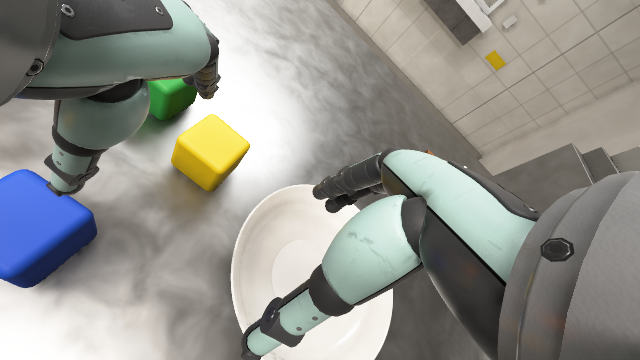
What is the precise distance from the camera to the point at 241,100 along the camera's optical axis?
451 mm

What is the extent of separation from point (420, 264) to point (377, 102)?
706 mm

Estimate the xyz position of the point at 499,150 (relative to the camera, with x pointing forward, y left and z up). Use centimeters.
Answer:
(327.0, -227.0, 37.3)

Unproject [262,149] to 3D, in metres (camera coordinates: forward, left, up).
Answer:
(0.430, 0.096, 0.051)

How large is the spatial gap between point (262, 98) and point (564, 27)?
3.29 meters

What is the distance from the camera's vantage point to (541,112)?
288.7cm

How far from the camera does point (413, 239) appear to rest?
7.4 centimetres

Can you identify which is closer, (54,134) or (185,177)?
(54,134)

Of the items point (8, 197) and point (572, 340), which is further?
point (8, 197)

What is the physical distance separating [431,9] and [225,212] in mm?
3212

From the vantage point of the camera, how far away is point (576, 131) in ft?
8.41

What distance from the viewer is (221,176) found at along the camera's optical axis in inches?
12.27

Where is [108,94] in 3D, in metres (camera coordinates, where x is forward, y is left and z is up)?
(0.084, 0.069, 0.028)

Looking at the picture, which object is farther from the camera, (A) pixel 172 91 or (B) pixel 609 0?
(B) pixel 609 0

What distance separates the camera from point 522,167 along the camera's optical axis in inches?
29.04

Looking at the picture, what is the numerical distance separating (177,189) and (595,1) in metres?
3.52

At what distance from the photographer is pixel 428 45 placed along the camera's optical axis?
2890 millimetres

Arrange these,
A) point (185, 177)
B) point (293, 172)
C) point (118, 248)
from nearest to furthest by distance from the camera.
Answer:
point (118, 248)
point (185, 177)
point (293, 172)

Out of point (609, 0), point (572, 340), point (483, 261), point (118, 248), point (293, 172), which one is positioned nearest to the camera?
point (572, 340)

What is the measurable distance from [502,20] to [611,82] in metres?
1.21

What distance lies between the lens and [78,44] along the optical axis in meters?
0.07

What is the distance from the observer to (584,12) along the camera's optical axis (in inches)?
89.70

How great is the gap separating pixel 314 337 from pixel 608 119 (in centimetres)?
344.5
